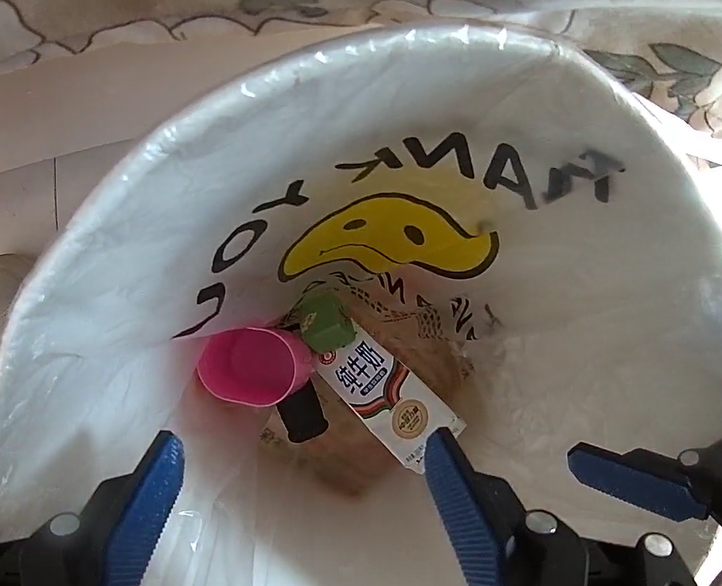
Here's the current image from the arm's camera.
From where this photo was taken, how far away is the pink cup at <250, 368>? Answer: 10.4 inches
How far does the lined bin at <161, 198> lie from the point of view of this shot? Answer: 3.1 inches
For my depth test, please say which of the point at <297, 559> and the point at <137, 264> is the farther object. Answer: the point at <297, 559>
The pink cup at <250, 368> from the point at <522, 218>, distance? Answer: 7.3 inches
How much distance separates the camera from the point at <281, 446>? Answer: 12.2 inches
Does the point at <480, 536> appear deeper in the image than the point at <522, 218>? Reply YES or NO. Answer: NO
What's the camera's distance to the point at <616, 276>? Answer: 5.7 inches
